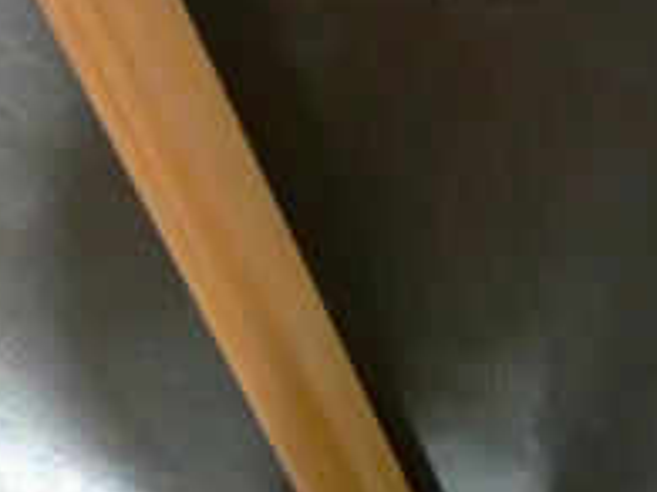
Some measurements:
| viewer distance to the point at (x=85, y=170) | 7.4 cm |
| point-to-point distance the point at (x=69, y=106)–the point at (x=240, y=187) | 1.2 cm |
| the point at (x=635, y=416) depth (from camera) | 7.9 cm |
